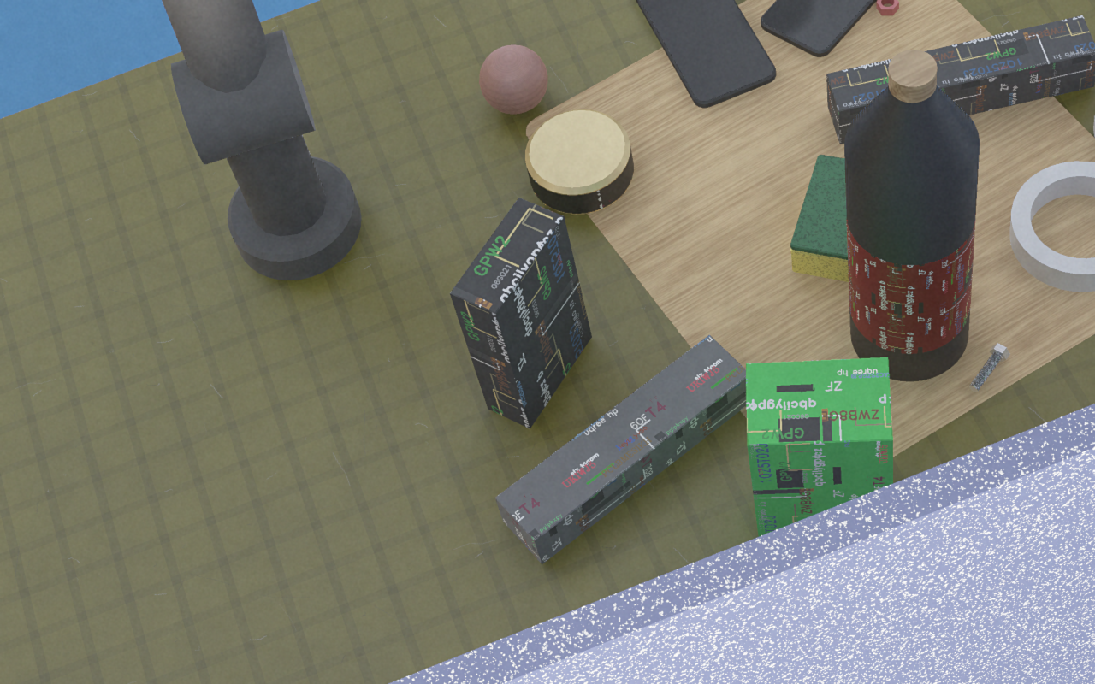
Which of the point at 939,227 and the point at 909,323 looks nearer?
the point at 939,227

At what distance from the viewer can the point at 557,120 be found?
1659 mm

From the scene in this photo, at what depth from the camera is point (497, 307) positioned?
1.417m

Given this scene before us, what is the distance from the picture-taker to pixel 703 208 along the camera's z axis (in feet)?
5.367

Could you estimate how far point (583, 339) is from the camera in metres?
1.574

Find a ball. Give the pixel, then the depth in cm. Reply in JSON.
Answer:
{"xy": [513, 79], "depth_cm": 166.8}

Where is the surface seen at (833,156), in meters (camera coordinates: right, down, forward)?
(0.229, -0.149, 1.645)

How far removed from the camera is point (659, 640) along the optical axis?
91.4cm

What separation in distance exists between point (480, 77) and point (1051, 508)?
84.7cm

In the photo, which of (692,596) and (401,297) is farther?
(401,297)

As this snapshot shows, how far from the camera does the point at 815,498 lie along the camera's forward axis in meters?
1.392

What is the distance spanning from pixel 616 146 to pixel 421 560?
14.64 inches

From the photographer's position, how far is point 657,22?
5.687 ft

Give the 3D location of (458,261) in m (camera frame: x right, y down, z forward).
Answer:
(-0.071, -0.065, 1.643)

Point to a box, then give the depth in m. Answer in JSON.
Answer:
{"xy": [816, 435], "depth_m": 1.329}

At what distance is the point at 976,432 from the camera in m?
1.497

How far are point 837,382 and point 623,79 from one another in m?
0.461

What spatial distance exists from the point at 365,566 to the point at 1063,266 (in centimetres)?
56.3

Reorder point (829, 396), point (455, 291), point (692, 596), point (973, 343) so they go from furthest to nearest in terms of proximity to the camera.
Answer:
point (973, 343) > point (455, 291) > point (829, 396) > point (692, 596)
